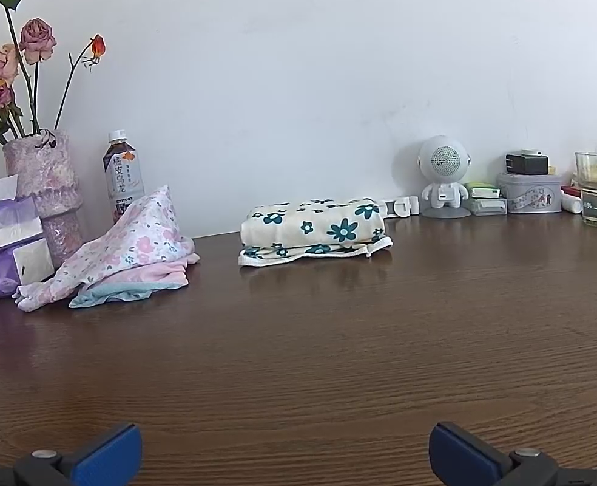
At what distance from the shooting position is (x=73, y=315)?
1.487 ft

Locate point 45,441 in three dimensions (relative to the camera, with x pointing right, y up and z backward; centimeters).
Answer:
(-15.7, -11.6, -22.7)

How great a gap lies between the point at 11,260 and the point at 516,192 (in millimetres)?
793

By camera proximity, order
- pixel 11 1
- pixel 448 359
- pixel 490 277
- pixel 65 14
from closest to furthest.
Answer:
1. pixel 448 359
2. pixel 490 277
3. pixel 11 1
4. pixel 65 14

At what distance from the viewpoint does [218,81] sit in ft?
2.443

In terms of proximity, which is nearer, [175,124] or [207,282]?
[207,282]

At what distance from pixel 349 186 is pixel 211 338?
48.4 centimetres

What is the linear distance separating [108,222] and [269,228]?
41.3 cm

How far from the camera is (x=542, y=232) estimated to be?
568mm

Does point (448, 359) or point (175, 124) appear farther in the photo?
point (175, 124)

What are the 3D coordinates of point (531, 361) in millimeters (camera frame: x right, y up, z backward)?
(150, -70, -255)

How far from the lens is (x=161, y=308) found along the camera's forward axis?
0.439m

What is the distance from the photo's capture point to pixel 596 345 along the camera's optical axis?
25.9 cm

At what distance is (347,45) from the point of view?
725 mm

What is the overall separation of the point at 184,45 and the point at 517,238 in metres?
0.616

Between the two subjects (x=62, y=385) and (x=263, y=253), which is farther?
(x=263, y=253)

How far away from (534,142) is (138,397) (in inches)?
30.47

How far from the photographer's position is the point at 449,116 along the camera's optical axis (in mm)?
744

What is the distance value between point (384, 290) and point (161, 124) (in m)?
0.538

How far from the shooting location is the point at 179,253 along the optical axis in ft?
1.775

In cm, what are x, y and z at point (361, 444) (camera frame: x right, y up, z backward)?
(3.1, -9.7, -20.4)

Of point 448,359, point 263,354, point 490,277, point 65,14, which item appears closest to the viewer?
point 448,359

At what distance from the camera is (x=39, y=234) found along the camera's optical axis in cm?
62.8
